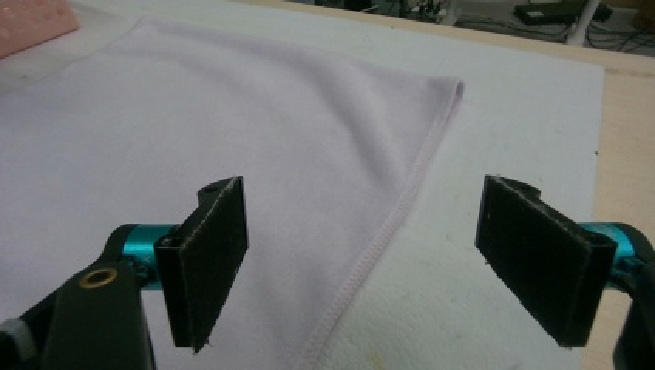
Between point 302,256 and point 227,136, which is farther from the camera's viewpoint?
point 227,136

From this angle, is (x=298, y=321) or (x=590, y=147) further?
(x=590, y=147)

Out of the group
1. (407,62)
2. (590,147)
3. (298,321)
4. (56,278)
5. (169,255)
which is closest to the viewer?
(169,255)

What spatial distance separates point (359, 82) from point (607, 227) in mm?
237

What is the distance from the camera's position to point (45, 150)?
0.824 ft

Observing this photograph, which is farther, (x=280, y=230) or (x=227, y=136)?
(x=227, y=136)

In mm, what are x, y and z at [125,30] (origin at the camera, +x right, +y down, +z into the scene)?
(-243, -187, 402)

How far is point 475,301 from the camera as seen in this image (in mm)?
154

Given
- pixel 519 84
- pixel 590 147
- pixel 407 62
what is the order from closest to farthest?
pixel 590 147 < pixel 519 84 < pixel 407 62

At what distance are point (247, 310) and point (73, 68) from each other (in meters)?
0.338

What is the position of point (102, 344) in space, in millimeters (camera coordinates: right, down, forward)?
(-32, 23, 48)

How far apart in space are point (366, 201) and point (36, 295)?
180 mm

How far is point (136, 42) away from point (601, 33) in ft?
6.853

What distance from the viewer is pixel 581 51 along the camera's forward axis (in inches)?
13.38

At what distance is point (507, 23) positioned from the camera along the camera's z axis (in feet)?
5.920

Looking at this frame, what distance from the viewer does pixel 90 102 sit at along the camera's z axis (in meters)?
0.294

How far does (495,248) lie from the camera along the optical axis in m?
0.094

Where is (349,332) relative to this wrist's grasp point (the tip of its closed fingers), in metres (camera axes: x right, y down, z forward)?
(0.001, 0.059, 0.036)

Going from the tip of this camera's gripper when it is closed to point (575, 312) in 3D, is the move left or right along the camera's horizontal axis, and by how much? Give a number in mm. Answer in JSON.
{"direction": "right", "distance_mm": 43}

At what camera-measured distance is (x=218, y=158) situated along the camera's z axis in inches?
9.17

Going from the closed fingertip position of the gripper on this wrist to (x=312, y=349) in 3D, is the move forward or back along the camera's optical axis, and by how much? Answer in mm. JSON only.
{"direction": "forward", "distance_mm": 32}

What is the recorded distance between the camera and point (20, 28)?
0.370 metres

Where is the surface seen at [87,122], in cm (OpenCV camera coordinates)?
(-19.6, -5.1, 27.3)

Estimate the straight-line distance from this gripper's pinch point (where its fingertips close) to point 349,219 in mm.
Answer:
80

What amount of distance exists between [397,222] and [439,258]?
1.15 inches

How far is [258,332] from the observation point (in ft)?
0.495

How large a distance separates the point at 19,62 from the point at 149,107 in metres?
0.204
